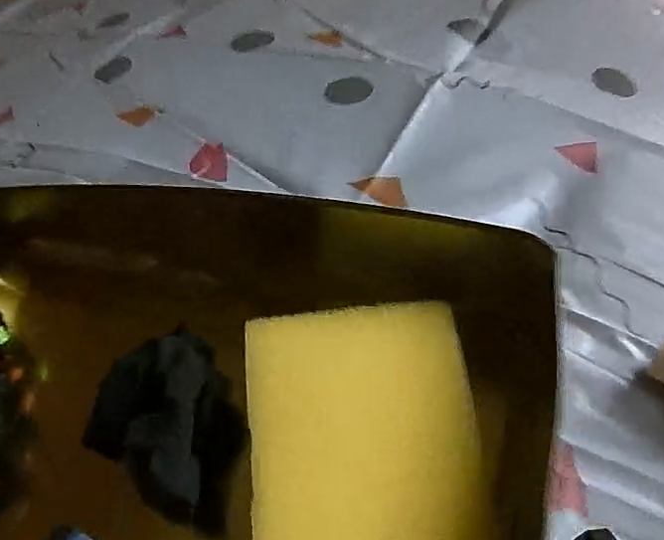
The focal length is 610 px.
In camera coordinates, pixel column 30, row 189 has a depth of 24.4 cm.
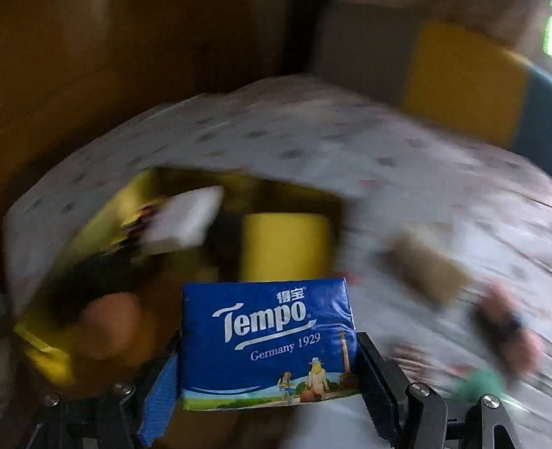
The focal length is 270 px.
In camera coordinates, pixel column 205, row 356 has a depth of 8.7 cm.
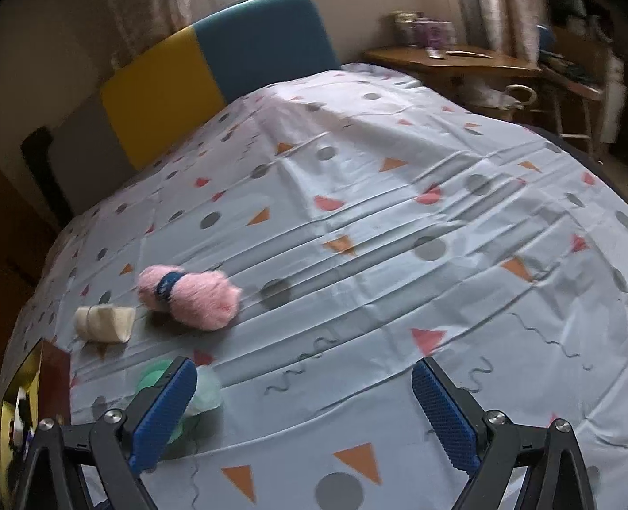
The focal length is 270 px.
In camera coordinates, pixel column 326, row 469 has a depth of 13.2 cm.
